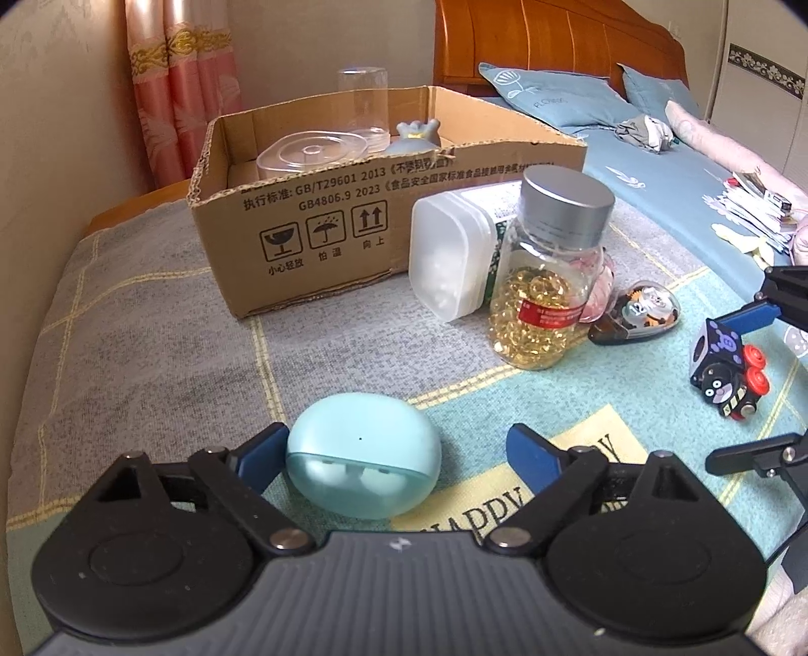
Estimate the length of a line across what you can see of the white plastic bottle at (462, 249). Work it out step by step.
Physical span ≈ 6.7 cm
Opposite edges: (458, 317), (467, 189)
Span in pixels = sqrt((467 - 458)^2 + (317 - 189)^2) = 128 px
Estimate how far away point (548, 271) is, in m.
0.142
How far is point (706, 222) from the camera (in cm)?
56.4
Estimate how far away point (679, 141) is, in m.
1.119
